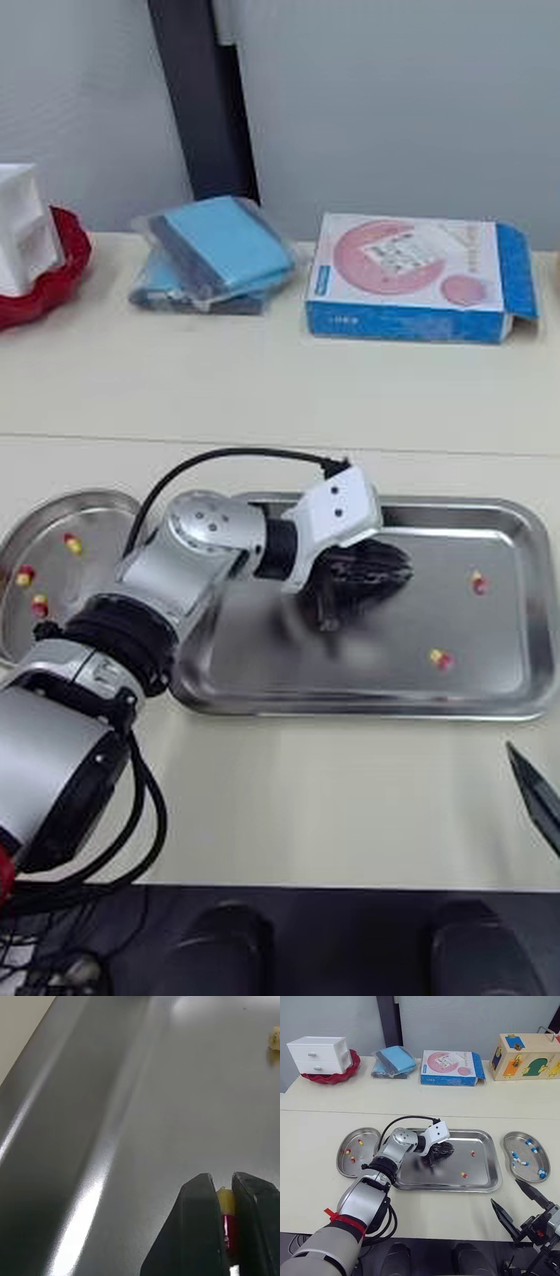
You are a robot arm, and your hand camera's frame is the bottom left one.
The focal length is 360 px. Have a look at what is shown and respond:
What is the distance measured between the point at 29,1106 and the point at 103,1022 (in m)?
0.048

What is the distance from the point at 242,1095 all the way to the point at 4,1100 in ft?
0.250

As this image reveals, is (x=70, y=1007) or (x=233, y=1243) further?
(x=70, y=1007)

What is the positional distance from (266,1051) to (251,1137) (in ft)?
0.131

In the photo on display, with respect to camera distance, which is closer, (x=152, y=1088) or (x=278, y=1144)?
(x=278, y=1144)

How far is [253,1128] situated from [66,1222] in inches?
2.56

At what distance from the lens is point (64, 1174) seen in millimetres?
115

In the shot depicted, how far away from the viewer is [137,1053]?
0.146m

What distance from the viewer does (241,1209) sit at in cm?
8.1

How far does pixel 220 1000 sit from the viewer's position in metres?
0.156

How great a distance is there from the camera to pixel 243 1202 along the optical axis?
0.079 meters

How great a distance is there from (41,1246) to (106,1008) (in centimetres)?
8.9

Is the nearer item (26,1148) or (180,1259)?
(180,1259)

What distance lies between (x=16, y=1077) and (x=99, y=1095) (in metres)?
0.027

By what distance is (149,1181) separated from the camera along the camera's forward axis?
11.3cm

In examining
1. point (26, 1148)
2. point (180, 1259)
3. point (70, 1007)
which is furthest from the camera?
point (70, 1007)

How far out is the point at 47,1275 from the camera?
0.335ft

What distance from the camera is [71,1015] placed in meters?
0.132

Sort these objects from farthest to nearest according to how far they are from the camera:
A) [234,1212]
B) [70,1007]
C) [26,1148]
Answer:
1. [70,1007]
2. [26,1148]
3. [234,1212]

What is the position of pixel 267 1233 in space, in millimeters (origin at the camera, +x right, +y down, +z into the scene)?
(24, 18, 64)

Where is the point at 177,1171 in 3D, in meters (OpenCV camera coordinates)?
(0.012, 0.011, 0.113)

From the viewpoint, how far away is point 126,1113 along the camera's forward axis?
131 millimetres

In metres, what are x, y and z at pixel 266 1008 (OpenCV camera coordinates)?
(0.053, -0.053, 0.148)
